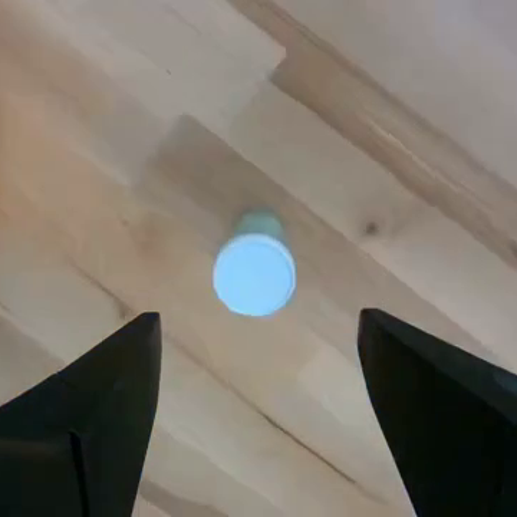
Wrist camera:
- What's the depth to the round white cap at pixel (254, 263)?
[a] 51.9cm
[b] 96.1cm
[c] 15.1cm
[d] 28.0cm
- [c] 15.1cm
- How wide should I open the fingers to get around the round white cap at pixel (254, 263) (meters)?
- 0.026m.
